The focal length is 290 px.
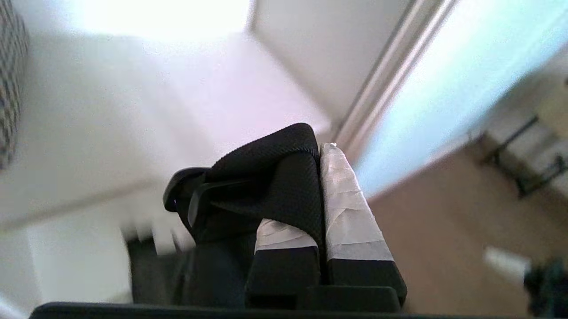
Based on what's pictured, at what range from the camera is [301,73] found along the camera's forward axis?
2.689 feet
